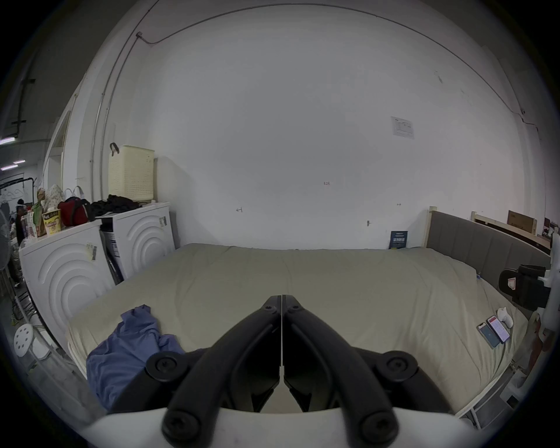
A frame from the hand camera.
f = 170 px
Operator: Estimate how far from the lens the surface at 168,246 is. Answer in inches.
Robot: 45.1
Operator: Is the distance from the camera to the surface at 164,172 smaller than the distance from the camera to the surface at 323,330?
Robot: No.
Operator: depth from camera for the surface at 322,120
Answer in inches.
Robot: 40.7
